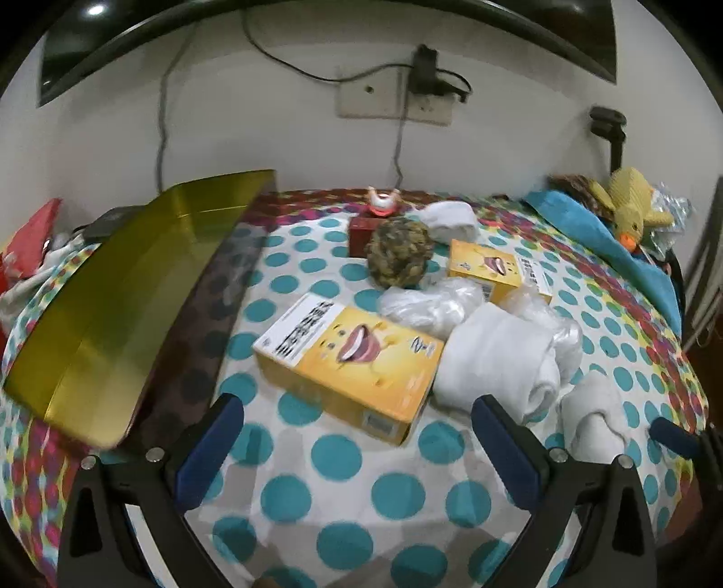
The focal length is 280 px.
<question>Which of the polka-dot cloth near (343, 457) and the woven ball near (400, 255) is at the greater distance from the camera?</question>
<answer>woven ball</answer>
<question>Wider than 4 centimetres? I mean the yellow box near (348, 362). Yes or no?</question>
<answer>Yes</answer>
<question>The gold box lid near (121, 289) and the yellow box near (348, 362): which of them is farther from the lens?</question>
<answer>gold box lid</answer>
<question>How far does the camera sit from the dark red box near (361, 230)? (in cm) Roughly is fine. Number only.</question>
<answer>23</answer>
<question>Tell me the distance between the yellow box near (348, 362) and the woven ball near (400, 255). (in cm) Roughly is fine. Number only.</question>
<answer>9</answer>
